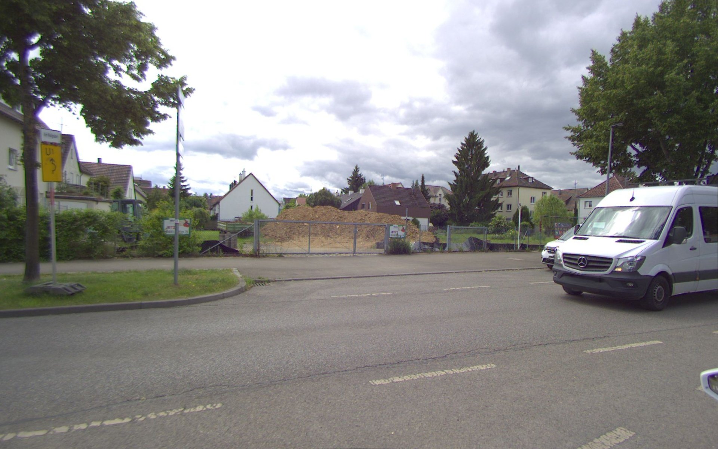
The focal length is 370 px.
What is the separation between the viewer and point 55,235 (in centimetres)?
1091

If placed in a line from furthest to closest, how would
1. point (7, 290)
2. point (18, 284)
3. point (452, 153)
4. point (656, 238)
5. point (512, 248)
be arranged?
point (452, 153), point (512, 248), point (656, 238), point (18, 284), point (7, 290)

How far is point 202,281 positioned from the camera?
811 cm

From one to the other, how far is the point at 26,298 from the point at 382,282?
7046mm

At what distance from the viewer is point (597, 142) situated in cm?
1840

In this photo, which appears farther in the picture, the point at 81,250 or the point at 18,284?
the point at 81,250

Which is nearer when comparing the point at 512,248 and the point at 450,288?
the point at 450,288

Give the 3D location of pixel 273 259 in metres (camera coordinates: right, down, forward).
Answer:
(-3.07, 1.08, 12.80)

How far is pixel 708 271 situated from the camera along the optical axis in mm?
8321

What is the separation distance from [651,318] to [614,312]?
588 millimetres

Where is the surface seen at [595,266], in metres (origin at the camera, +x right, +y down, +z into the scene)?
(5.06, 0.82, 7.97)

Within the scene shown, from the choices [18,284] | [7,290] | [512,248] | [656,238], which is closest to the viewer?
[7,290]

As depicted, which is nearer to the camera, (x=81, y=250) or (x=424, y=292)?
(x=424, y=292)

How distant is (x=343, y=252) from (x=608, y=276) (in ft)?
32.6

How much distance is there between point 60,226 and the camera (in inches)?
441

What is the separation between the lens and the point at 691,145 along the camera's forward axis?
56.5 ft

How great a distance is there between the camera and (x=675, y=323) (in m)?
6.19

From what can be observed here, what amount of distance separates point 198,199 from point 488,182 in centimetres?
5399

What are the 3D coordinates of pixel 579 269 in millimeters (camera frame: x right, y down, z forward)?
(4926, 933, 8349)

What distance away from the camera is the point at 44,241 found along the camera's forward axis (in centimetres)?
1101

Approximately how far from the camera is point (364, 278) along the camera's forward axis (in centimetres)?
1023

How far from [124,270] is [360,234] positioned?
20.2 metres

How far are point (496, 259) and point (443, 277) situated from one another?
5.61 metres
